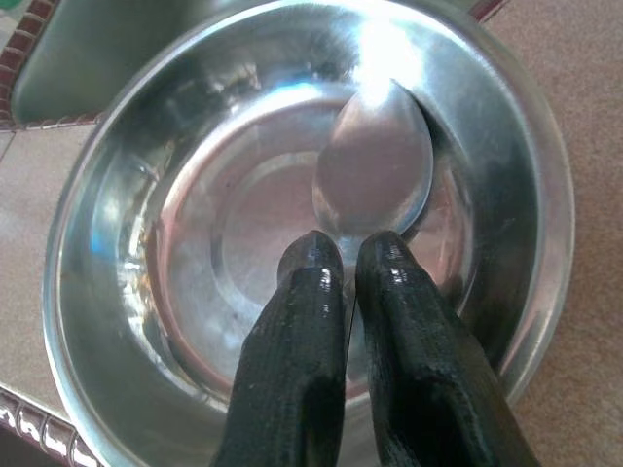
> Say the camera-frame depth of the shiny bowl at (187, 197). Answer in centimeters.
Depth: 16.5 centimeters.
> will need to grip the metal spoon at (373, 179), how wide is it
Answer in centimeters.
I'd estimate 4.5 centimeters.
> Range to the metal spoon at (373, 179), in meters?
I'd say 0.130 meters.
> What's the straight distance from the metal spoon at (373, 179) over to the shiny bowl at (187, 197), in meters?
Around 0.081 meters.
